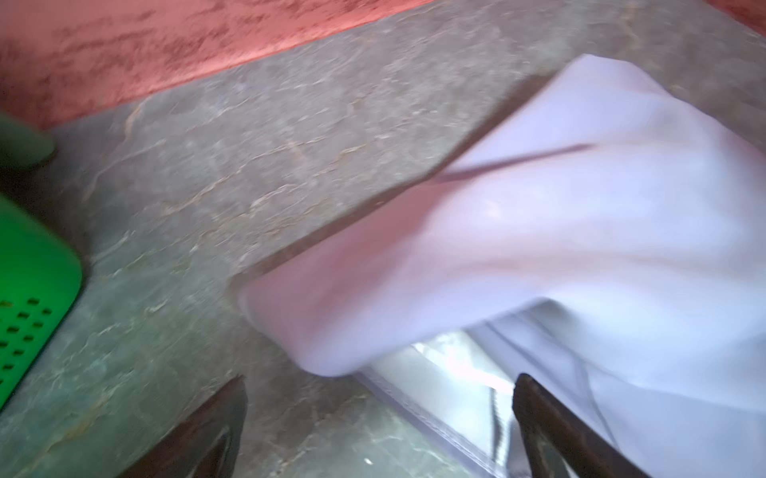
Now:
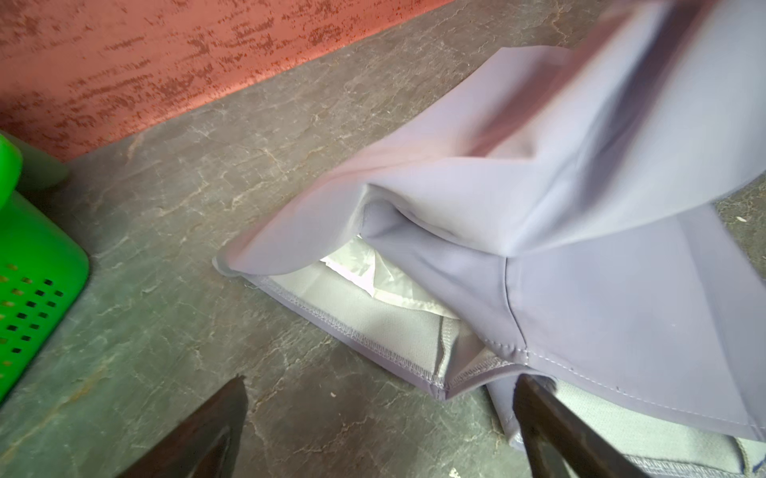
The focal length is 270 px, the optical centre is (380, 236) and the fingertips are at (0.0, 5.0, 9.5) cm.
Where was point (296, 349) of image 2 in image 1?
[327, 401]
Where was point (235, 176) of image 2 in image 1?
[255, 173]
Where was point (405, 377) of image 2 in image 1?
[456, 455]
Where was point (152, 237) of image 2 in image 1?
[157, 240]
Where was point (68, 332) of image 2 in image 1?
[59, 352]
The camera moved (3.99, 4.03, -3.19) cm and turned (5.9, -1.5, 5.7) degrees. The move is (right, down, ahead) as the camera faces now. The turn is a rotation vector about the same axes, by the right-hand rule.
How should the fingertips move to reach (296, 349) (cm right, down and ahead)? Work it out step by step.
Match in image 1: (327, 401)
Lens distortion: small
Corrected for the turn = (327, 401) rotated by (-5.9, 1.5, -5.7) degrees = (350, 446)
Parallax in y = 446 - 349 = 97 px
Pixels from centre = 446 - 236 = 210 px
Depth = (focal length * move down - pixels from centre * move ahead) / parallax = (270 * 4.03 - 210 * (-3.19)) / 97 = (1088.1 - (-669.9)) / 97 = 1758 / 97 = 18.1 cm
Right of the camera ~ -5.6 cm
Down from the camera ~ 7.1 cm
From the fingertips = (right, down, depth) - fingertips = (-5.6, 7.1, 18.1) - (0.0, 5.0, 9.5) = (-5.6, 2.1, 8.6) cm
Between the fingers? no
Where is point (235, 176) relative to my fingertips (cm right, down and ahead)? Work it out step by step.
Match in image 1: (255, 173)
Lens distortion: small
Corrected for the turn = (255, 173) rotated by (-5.9, 1.5, -5.7) degrees = (261, 214)
Parallax in y = 214 - 176 = 38 px
Pixels from centre = 214 - 236 = -22 px
Depth = (focal length * move down - pixels from centre * move ahead) / parallax = (270 * 4.03 - (-22) * (-3.19)) / 38 = (1088.1 - 70.18) / 38 = 1017.92 / 38 = 26.8 cm
Right of the camera ~ -14.4 cm
Down from the camera ~ -5.7 cm
From the fingertips = (right, down, depth) - fingertips = (-14.4, -5.7, 26.8) - (0.0, 5.0, 9.5) = (-14.4, -10.7, 17.3) cm
Between the fingers? no
